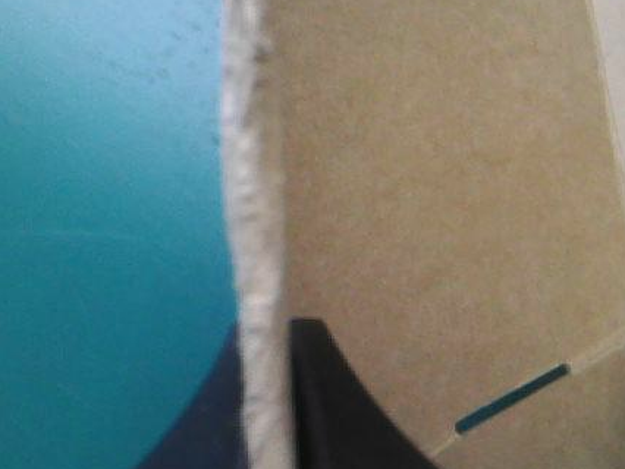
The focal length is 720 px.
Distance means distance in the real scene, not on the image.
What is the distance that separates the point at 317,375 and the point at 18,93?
0.32 metres

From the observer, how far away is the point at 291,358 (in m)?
0.10

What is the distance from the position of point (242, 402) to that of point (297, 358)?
0.58 inches

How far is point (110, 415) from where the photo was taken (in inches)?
14.00

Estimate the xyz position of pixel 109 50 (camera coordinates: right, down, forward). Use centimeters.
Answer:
(-10.1, -9.2, 35.1)

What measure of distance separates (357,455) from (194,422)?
20mm

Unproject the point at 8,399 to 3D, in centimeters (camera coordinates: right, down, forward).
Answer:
(-15.4, 8.3, 36.8)

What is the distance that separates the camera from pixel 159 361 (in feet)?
1.15

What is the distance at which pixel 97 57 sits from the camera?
13.88 inches

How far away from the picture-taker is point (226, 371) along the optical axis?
0.10 m

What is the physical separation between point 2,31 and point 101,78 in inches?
2.51

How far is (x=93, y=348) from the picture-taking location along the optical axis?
1.170ft

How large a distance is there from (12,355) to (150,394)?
7.7 centimetres

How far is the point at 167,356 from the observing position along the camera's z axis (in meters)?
0.35

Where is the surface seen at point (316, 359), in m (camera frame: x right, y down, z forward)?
(0.000, 0.017, 0.102)

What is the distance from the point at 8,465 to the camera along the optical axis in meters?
0.37

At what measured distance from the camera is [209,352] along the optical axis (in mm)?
343
